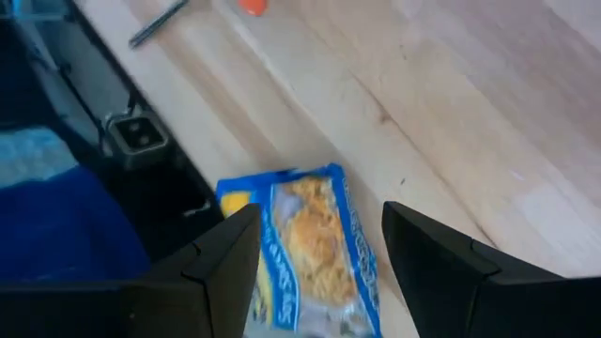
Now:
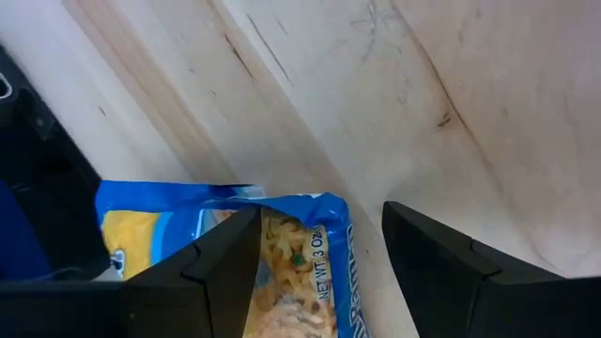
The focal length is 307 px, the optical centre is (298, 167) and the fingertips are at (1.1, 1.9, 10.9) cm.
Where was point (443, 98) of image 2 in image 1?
[380, 108]
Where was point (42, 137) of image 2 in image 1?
[178, 167]
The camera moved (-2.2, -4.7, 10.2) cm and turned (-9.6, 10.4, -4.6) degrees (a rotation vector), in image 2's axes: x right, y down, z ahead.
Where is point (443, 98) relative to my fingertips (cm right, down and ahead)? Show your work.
Match in image 1: (380, 108)
Lens distortion: small
Corrected for the turn = (380, 108) rotated by (9.6, -10.4, 4.6) degrees = (331, 60)
Parallax in x = 331 - 443 = -112 px
Pixels from centre = 331 - 298 = 33 px
Depth = (focal length * move right - pixels from centre * move ahead) / parallax = (307 * (-2.2) - 33 * 10.2) / (-112) = (-675.4 - 336.6) / (-112) = -1012 / (-112) = 9.0 cm
Right of the camera = (x - centre x) * depth / focal length = (443 - 298) * 9.0 / 307 = 4.3 cm
Down from the camera = (y - centre y) * depth / focal length = (98 - 167) * 9.0 / 307 = -2.0 cm
Offset = (right, down, depth) - fingertips = (4.3, -2.0, 9.0) - (1.1, 1.9, 10.9) = (3.2, -3.9, -1.9) cm
Between the fingers? no
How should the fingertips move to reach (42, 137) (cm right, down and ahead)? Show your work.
Match in image 1: (178, 167)
Lens distortion: small
Corrected for the turn = (178, 167) rotated by (9.6, -10.4, 4.6) degrees = (108, 99)
Parallax in x = 108 - 42 = 66 px
Pixels from centre = 108 - 298 = -190 px
Depth = (focal length * move right - pixels from centre * move ahead) / parallax = (307 * (-2.2) - (-190) * 10.2) / 66 = (-675.4 - (-1938)) / 66 = 1262.6 / 66 = 19.1 cm
Right of the camera ~ -16.2 cm
Down from the camera ~ -1.9 cm
Offset = (right, down, depth) - fingertips = (-16.2, -1.9, 19.1) - (1.1, 1.9, 10.9) = (-17.3, -3.8, 8.2) cm
Between the fingers? no
